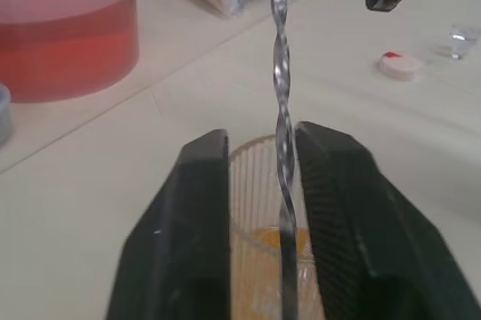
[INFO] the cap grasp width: 0.037 m
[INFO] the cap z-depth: 0.415 m
